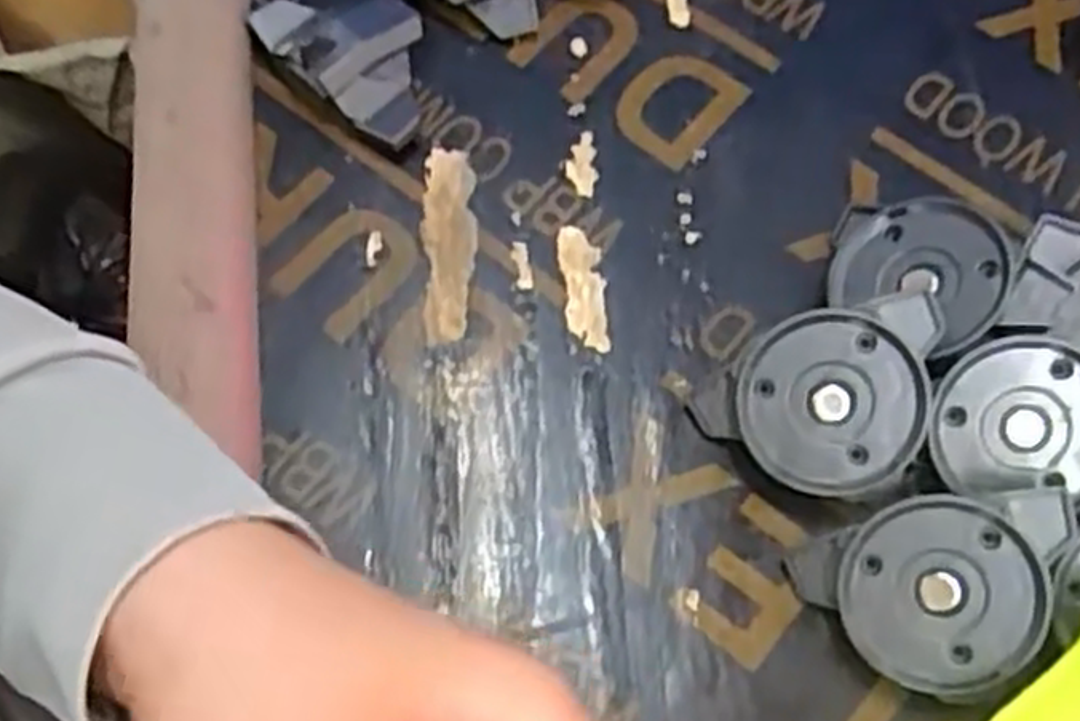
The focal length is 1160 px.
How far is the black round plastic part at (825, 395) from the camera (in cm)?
27.7
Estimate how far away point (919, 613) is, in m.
0.25
